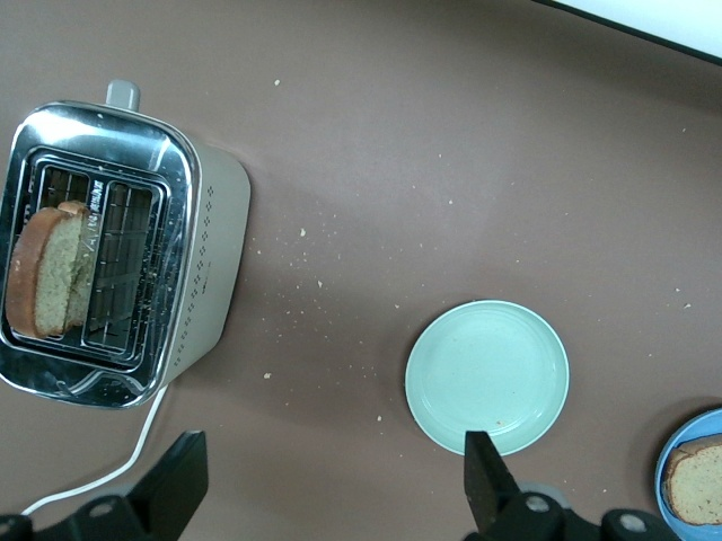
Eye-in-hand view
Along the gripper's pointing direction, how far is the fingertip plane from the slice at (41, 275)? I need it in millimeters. 150 mm.
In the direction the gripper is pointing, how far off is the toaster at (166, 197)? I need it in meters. 0.19 m.
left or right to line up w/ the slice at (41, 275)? Left.
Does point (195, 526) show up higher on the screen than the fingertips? No.
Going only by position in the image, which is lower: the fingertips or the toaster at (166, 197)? The fingertips.
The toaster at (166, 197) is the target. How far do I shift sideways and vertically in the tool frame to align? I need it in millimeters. 148 mm left and 108 mm up.
